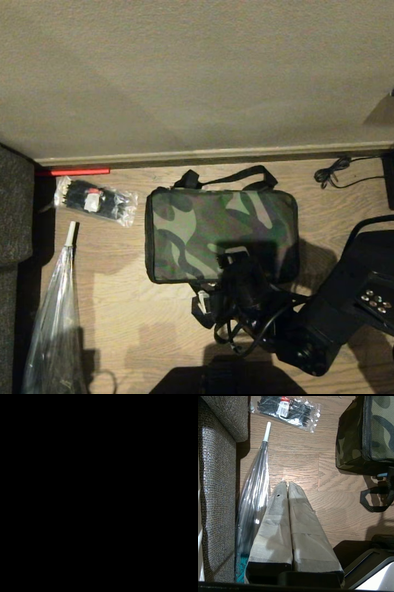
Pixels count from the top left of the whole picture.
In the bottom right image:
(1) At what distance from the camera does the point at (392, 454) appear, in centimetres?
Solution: 46 centimetres
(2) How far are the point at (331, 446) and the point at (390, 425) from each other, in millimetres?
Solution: 196 millimetres
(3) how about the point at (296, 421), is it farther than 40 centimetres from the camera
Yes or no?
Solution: Yes
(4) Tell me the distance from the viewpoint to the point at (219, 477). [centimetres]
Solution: 32 centimetres
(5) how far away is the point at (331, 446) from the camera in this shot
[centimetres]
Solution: 63 centimetres
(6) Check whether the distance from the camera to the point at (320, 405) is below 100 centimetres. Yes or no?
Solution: Yes
